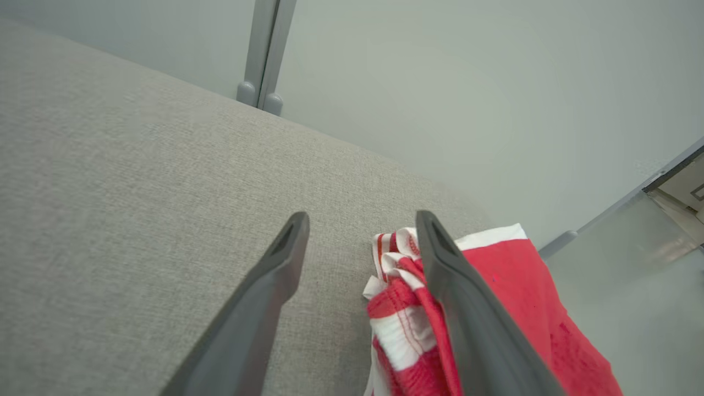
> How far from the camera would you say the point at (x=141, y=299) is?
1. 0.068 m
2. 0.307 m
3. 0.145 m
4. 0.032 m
3
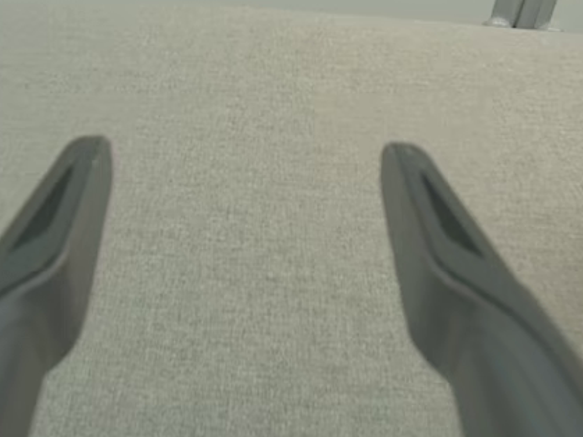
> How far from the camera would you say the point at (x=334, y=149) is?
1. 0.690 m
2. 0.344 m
2
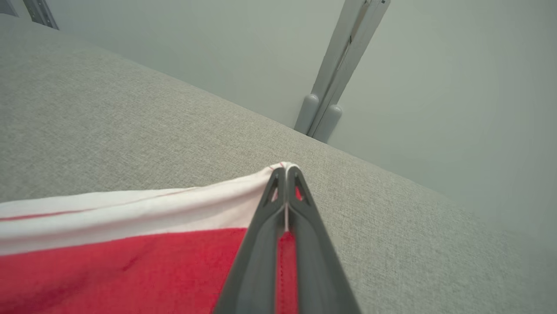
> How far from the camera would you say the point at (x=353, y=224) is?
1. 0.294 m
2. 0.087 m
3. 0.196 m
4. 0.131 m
3
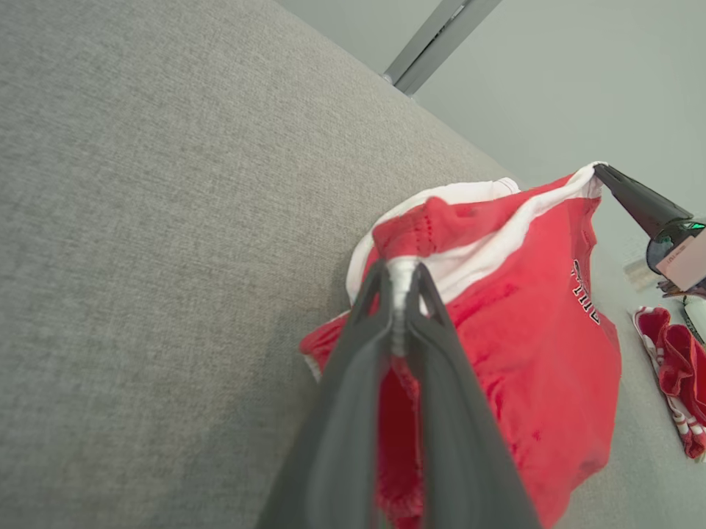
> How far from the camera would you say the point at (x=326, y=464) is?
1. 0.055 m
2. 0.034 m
1
